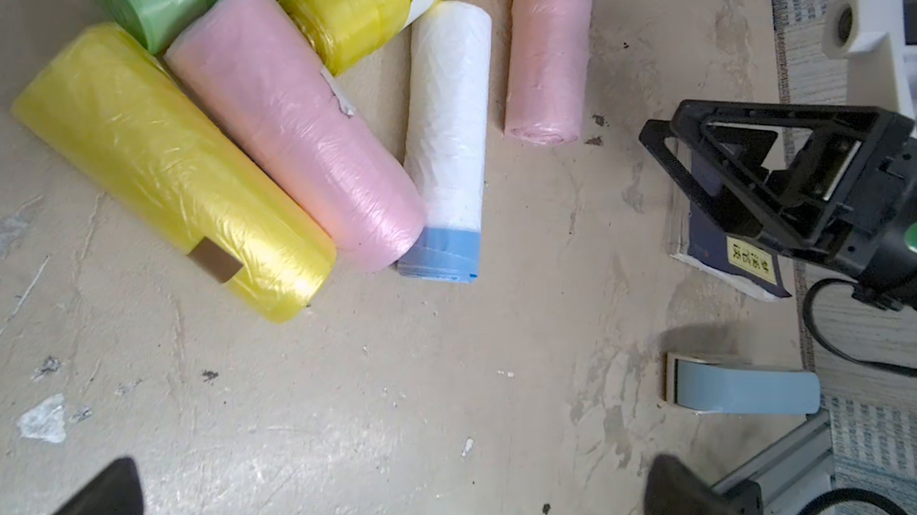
Question: From the camera's view, which side of the yellow roll at pixel (106, 107) should I push, right or left, to slide it away from the pink roll at pixel (244, 59)?
Answer: Right

Question: If the camera photo were rotated 180 degrees, which side of the pink roll at pixel (244, 59) would the yellow roll at pixel (106, 107) appear on: right or left?
Answer: Right

